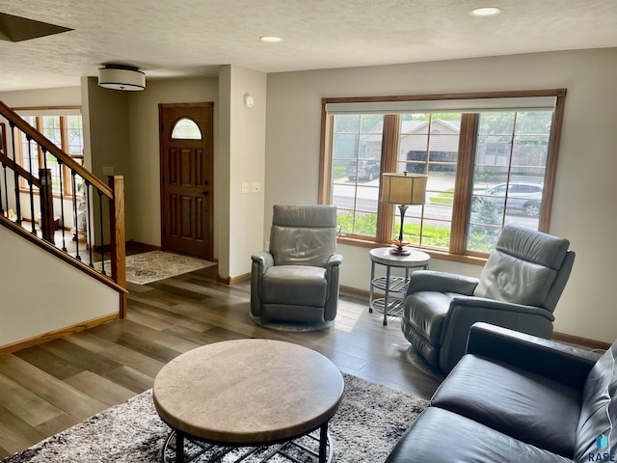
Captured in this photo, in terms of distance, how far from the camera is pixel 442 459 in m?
1.53

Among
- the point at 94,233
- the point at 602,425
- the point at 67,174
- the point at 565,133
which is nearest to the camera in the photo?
the point at 602,425

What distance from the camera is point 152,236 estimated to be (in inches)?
261

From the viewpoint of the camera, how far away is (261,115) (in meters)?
5.18

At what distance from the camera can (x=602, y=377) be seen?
1931 millimetres

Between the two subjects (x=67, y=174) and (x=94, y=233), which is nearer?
(x=94, y=233)

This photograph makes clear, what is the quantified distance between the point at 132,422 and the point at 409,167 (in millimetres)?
3326

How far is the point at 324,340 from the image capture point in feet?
12.0

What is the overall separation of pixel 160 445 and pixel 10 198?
28.3ft

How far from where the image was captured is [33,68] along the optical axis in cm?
539

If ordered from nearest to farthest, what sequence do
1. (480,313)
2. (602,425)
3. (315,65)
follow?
1. (602,425)
2. (480,313)
3. (315,65)

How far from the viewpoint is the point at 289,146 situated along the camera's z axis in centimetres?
510

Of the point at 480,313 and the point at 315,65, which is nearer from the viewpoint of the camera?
the point at 480,313

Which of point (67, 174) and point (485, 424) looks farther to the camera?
point (67, 174)

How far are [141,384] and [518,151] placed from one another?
11.6 feet

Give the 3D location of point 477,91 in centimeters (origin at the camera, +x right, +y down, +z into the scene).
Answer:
(151, -125, 399)

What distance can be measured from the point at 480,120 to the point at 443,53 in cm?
70

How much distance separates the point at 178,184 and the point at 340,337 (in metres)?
3.54

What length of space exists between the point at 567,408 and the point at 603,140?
8.08 feet

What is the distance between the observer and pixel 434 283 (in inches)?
139

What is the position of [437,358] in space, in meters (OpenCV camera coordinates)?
(0.88, 0.87, 3.06)

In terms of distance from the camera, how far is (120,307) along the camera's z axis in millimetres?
3977

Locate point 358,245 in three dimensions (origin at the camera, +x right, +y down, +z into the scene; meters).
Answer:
(0.53, 0.15, 4.83)
